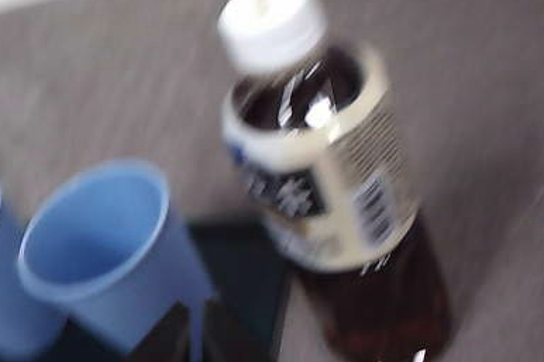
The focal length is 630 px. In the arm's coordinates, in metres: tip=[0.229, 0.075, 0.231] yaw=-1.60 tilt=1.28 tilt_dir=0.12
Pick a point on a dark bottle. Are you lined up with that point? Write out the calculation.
Dark bottle: at (336, 179)
Where the gripper would land if it went straight down: below the image
Gap right in the image ≈ 0.028 m
Gap up in the image ≈ 0.075 m
Image right, in the arm's axes = (cos(yaw), sin(yaw)) = (cos(-1.60), sin(-1.60)) = (-0.029, -1.000)
Image up, in the arm's axes = (-sin(yaw), cos(yaw)) = (1.000, -0.029)
Move = gap right * image right + gap up * image up = 0.028 * (-0.029, -1.000) + 0.075 * (1.000, -0.029) = (0.074, -0.030) m
Goal = tip + move = (0.229, 0.075) + (0.074, -0.030) = (0.303, 0.045) m
Distance to move = sqrt(0.074^2 + (-0.030)^2) = 0.080 m
Lined up (within 0.02 m)? 0.080 >= 0.02, so no
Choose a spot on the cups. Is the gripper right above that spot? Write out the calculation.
Cups: at (100, 242)
Where the gripper would land if it went straight down: below the image
Gap right in the image ≈ -0.116 m
Gap up in the image ≈ 0.174 m
Image right, in the arm's axes = (cos(yaw), sin(yaw)) = (cos(-1.60), sin(-1.60)) = (-0.029, -1.000)
Image up, in the arm's axes = (-sin(yaw), cos(yaw)) = (1.000, -0.029)
Move = gap right * image right + gap up * image up = -0.116 * (-0.029, -1.000) + 0.174 * (1.000, -0.029) = (0.177, 0.111) m
Goal = tip + move = (0.229, 0.075) + (0.177, 0.111) = (0.406, 0.186) m
Distance to move = sqrt(0.177^2 + 0.111^2) = 0.209 m
Lined up (within 0.02 m)? 0.209 >= 0.02, so no
